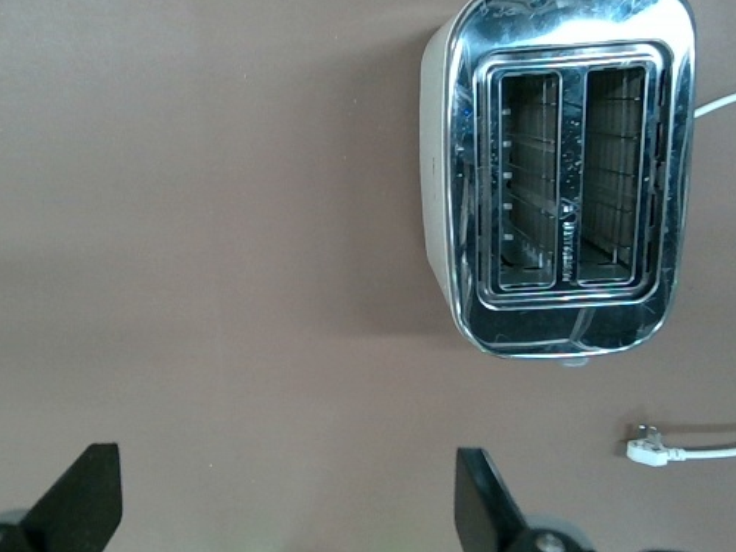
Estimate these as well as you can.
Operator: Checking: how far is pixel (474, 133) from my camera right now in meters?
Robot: Estimated at 0.361 m.
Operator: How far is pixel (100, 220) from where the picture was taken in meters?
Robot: 0.551 m, roughly.
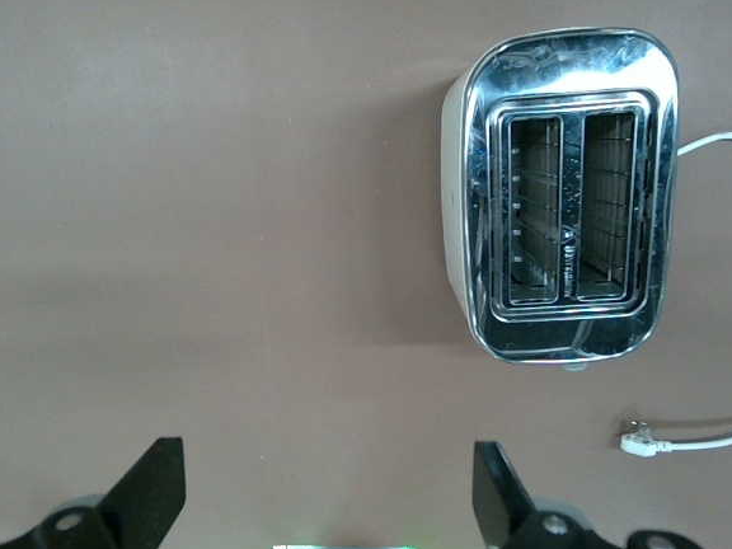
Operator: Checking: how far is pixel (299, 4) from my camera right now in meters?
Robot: Estimated at 0.499 m.
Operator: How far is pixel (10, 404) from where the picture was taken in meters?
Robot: 0.632 m, roughly.
